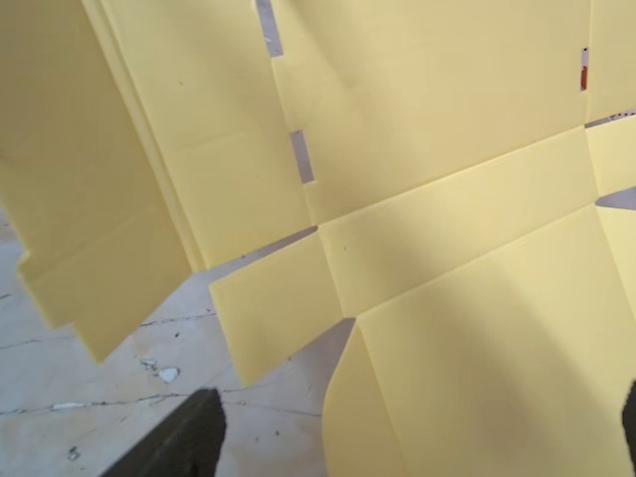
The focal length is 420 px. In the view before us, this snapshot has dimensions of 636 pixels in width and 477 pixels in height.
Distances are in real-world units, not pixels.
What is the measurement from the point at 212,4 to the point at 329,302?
0.11 meters

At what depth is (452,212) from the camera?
179 mm

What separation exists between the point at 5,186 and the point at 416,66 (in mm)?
123

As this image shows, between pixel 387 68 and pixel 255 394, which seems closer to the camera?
pixel 387 68

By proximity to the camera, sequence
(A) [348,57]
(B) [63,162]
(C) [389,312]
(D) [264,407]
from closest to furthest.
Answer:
1. (B) [63,162]
2. (A) [348,57]
3. (C) [389,312]
4. (D) [264,407]

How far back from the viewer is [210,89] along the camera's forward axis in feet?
0.46

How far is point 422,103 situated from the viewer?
6.24 inches

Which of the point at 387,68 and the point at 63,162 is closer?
the point at 63,162

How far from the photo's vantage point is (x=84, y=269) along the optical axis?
130mm

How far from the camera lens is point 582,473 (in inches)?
7.71

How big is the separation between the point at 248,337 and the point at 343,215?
0.05 m

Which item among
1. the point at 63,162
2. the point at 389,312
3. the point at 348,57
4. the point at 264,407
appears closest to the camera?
the point at 63,162

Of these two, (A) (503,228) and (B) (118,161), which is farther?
(A) (503,228)

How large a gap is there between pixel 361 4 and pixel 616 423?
22.4 centimetres

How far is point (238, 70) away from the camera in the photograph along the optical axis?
0.14 metres

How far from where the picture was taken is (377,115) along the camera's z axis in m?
0.16

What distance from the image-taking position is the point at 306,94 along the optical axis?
0.487ft

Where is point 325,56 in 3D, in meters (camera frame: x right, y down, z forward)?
(0.003, -0.060, 0.144)

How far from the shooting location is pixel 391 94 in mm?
154

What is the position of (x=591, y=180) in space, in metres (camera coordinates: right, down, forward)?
(0.141, -0.027, 0.188)

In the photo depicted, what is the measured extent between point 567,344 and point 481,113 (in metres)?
0.12

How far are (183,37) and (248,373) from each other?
0.342ft

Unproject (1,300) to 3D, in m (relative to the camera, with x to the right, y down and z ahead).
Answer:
(-0.121, 0.020, 0.205)
